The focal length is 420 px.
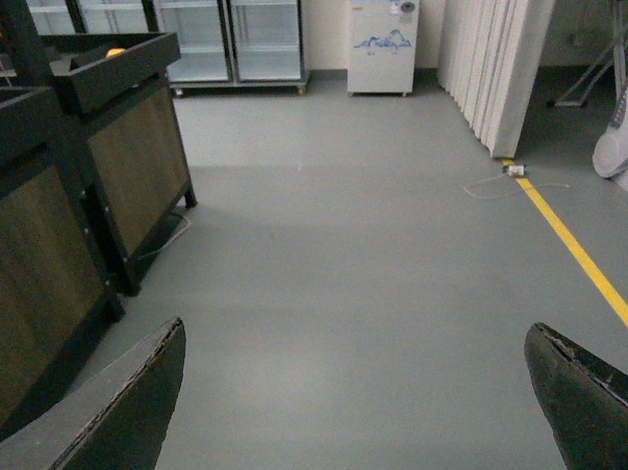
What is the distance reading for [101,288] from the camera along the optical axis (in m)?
1.22

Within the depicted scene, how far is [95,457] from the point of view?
67 millimetres

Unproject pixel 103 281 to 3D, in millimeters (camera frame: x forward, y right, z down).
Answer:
(1217, -616, 136)

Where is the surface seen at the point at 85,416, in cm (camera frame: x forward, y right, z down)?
(6.7, -3.7, 2.9)

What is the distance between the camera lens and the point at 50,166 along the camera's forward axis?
1.02 meters

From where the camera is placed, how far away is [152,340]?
0.09 metres

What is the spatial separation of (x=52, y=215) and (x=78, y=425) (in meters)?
1.15

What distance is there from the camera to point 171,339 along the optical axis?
0.294 feet

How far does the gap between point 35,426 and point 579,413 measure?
98 mm

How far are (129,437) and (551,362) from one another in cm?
8.7

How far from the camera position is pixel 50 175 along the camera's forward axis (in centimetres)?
102.3

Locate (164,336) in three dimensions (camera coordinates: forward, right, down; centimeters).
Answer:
(8.8, -3.2, 2.2)

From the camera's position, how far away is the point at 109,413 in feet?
0.23

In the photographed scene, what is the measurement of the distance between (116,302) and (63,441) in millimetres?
1314

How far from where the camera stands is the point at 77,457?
62mm

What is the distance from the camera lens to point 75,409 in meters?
0.07
